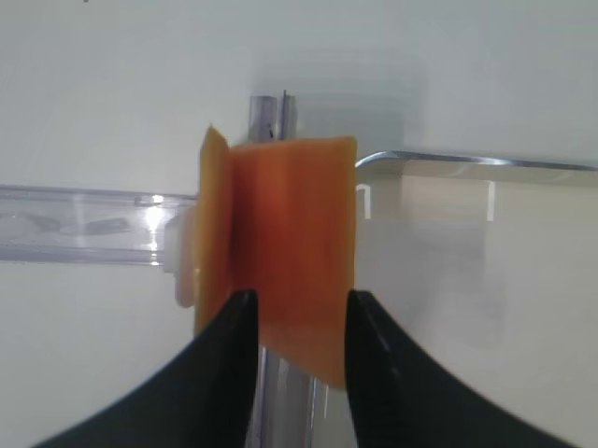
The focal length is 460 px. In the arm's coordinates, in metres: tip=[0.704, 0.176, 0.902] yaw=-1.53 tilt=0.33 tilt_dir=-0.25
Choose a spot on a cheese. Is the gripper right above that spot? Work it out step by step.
Cheese: at (297, 243)
Where the gripper would land: (290, 275)
Error right in the image ≈ 0.002 m
Error up in the image ≈ 0.011 m
Image right, in the arm's axes = (cos(yaw), sin(yaw)) = (cos(-1.53), sin(-1.53)) = (0.041, -0.999)
Image up, in the arm's axes = (-sin(yaw), cos(yaw)) = (0.999, 0.041)
Move = error right × image right + error up × image up = 0.002 × (0.041, -0.999) + 0.011 × (0.999, 0.041) = (0.011, -0.002) m
Target = tip + move = (0.704, 0.176) + (0.011, -0.002) = (0.715, 0.174) m
Distance to move = √(0.011² + (-0.002)²) = 0.011 m
Lined up (within 0.02 m)? 0.011 < 0.02, so yes
